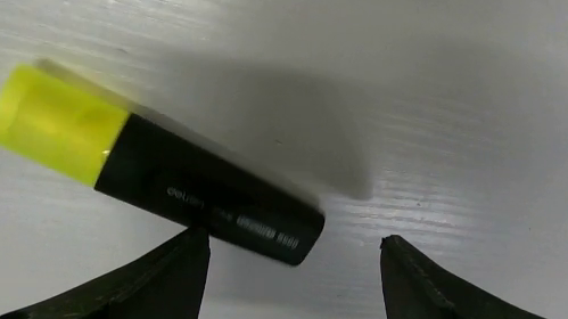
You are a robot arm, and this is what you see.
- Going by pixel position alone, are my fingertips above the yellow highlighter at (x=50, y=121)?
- No.
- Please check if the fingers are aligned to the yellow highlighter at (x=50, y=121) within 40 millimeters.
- no
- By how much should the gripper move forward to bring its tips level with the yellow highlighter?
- About 12 millimeters, forward only.
